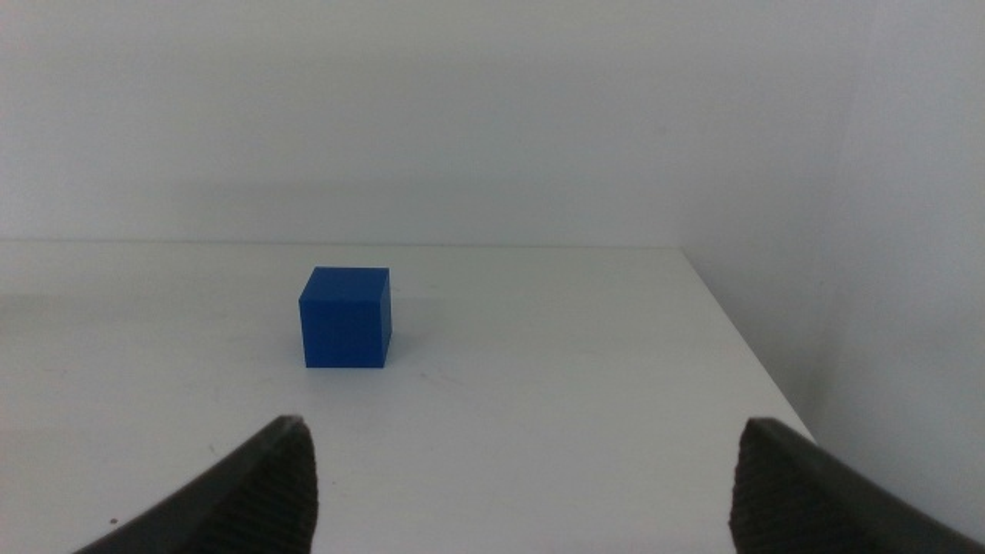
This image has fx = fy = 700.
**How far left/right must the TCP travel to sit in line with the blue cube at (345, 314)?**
4.0 in to the left

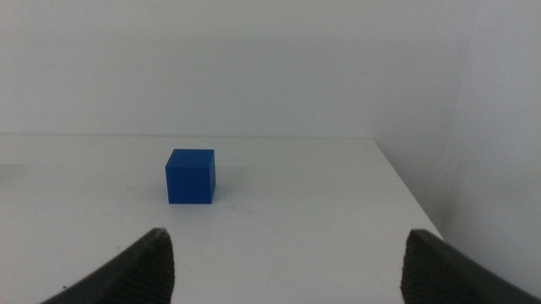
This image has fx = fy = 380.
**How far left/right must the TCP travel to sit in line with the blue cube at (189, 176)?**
4.0 in to the left

